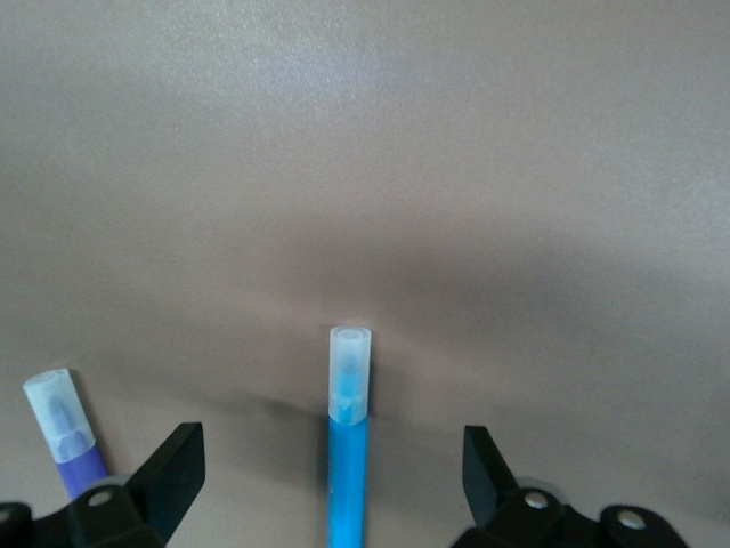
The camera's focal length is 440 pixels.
In this picture, how far from the camera is pixel (178, 169) in millimetres?

159 millimetres.

I want to know how far pixel (95, 172) is from pixel (178, 169). In millimetres, please.

32 millimetres.

Tell me the distance from the camera to pixel (273, 142). In millimetres, please.

155 millimetres.

How much distance separates the camera from pixel (387, 289) in millimetres?

167 millimetres.

For this image, determine the depth of pixel (651, 304). In millimetres, please.

164 millimetres.

I want to know how far pixel (95, 172) is from the camera. In millimetres, please.

161 millimetres.

I want to know how far pixel (680, 405) is from the camera. In millimetres, please.

174 millimetres.

Could you estimate how far pixel (347, 118) is from the camera in millimetres?

152 millimetres.

